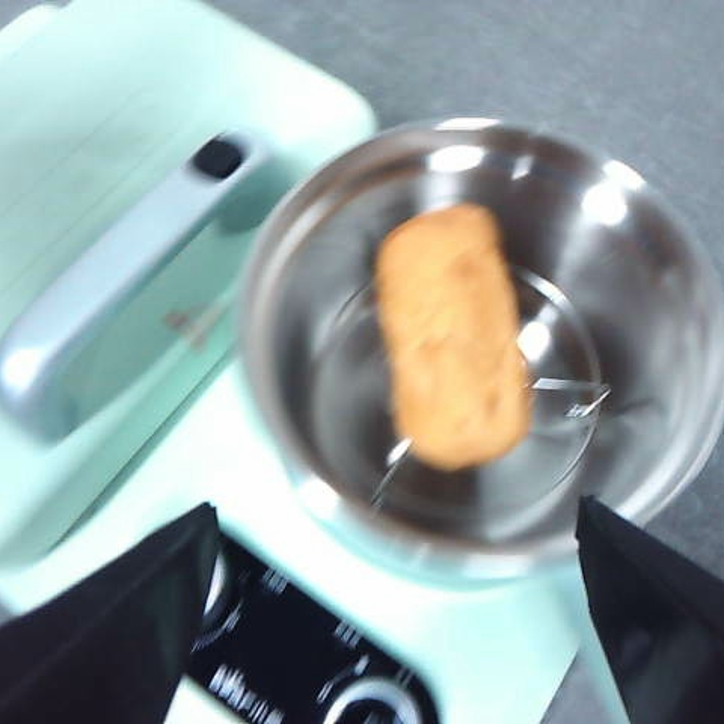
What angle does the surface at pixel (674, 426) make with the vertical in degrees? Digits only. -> 24
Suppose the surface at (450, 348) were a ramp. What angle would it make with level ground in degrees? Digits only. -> 15
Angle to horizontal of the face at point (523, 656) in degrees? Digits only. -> 1
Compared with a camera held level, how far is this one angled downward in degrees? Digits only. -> 68
